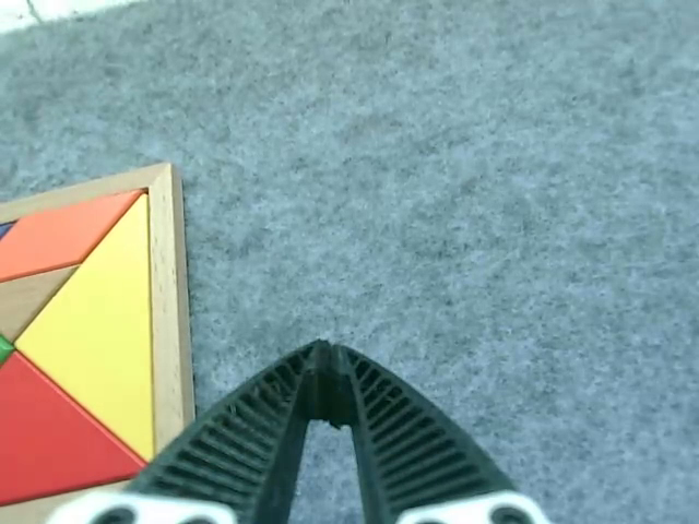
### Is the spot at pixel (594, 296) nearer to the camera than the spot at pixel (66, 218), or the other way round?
The spot at pixel (594, 296) is the nearer one.

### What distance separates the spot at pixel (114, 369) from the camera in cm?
About 15.7 centimeters from the camera.

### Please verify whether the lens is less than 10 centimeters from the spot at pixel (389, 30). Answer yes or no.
No.

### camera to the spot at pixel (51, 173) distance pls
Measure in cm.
Estimated at 20.3 centimeters.

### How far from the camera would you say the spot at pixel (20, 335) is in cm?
It's about 16.6 centimeters away.

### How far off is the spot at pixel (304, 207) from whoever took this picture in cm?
I'd say 17.9 centimeters.

